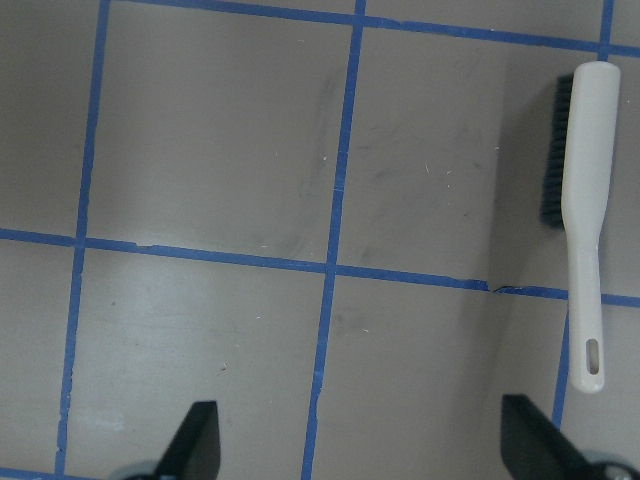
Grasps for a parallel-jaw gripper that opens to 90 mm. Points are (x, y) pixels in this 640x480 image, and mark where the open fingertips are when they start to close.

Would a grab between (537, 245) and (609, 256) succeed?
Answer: Yes

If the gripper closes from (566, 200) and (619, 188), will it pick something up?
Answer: No

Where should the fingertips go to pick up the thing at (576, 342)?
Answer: [[527, 227], [613, 232]]

